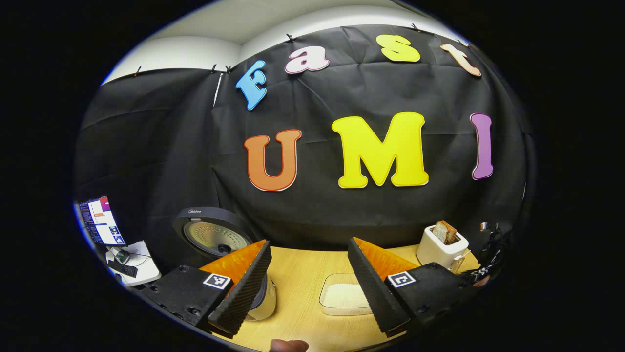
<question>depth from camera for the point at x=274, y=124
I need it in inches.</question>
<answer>26.4 inches.</answer>
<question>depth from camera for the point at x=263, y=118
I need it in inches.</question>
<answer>27.4 inches.</answer>
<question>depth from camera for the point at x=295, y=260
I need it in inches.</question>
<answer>22.9 inches.</answer>
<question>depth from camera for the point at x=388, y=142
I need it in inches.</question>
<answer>18.0 inches.</answer>
